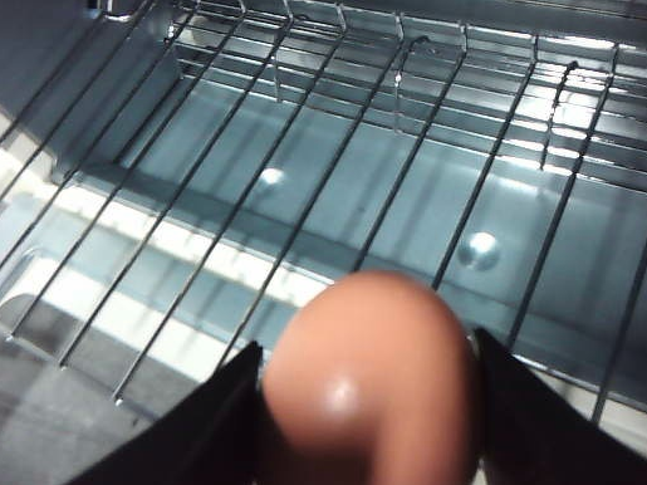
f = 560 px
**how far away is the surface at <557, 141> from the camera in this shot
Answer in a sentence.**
Looking through the camera, the surface at <557, 141> is about 24.2 cm away.

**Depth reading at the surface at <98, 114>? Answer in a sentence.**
The camera's distance to the surface at <98, 114> comes out to 28.5 cm.

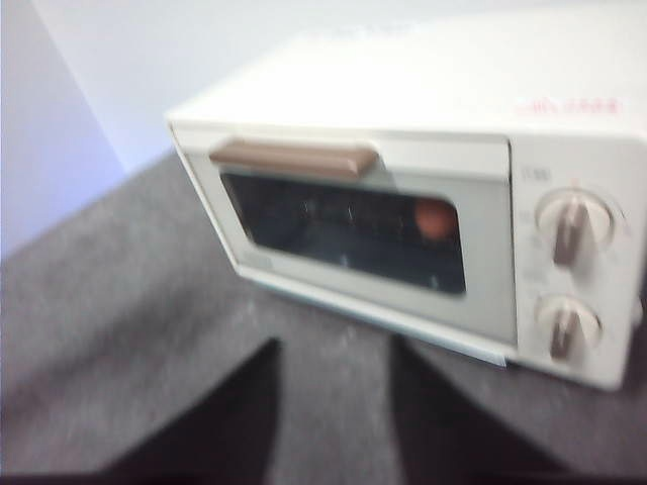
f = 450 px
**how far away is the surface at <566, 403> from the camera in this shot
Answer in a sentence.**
Looking through the camera, the surface at <566, 403> is about 32.7 cm away.

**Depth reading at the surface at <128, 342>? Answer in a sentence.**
The camera's distance to the surface at <128, 342> comes out to 48.9 cm.

